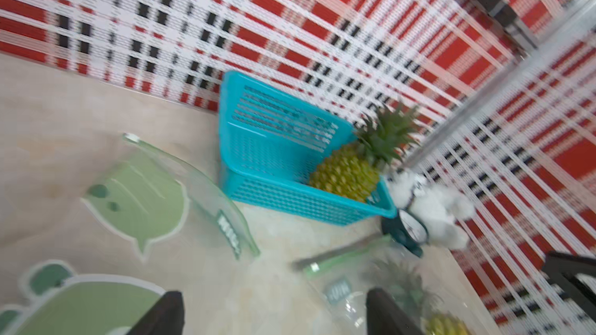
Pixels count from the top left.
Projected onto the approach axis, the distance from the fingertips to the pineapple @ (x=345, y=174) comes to 13.6 inches.
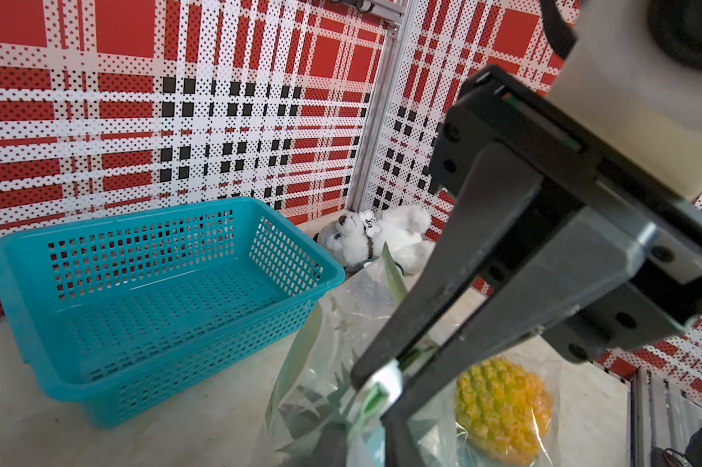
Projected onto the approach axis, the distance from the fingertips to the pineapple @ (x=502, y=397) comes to 9.5 inches.
